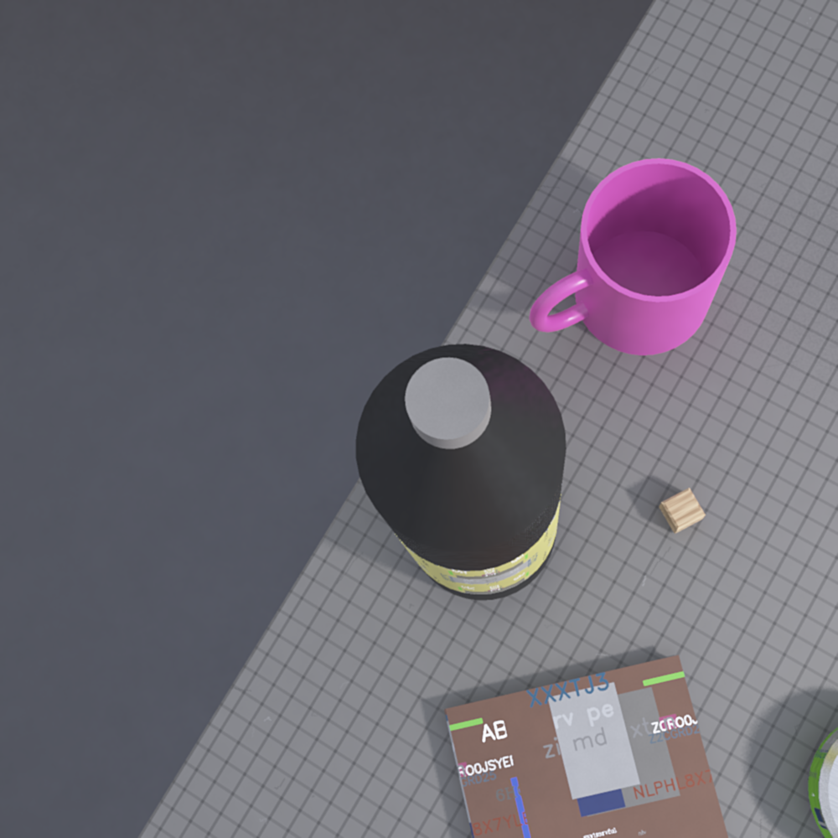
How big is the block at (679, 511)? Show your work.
True size ~ 2.0 cm
Edges: (666, 519), (696, 502)
Apparent size = sqrt((696 - 666)**2 + (519 - 502)**2) = 34 px
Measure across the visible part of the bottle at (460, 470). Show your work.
True size ~ 8.5 cm
Edges: (356, 457), (561, 483)
Apparent size = sqrt((561 - 356)**2 + (483 - 457)**2) = 207 px
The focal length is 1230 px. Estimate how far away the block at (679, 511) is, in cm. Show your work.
Distance = focal length * true size / apparent size = 1230 * 2.0 / 34 = 72.4 cm
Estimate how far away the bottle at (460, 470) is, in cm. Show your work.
Distance = focal length * true size / apparent size = 1230 * 8.5 / 207 = 50.5 cm
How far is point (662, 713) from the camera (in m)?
0.69
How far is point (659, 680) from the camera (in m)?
0.70
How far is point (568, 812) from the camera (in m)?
0.68
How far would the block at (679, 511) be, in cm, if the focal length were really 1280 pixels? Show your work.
Distance = focal length * true size / apparent size = 1280 * 2.0 / 34 = 75.3 cm
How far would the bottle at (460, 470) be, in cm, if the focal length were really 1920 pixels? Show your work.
Distance = focal length * true size / apparent size = 1920 * 8.5 / 207 = 78.8 cm
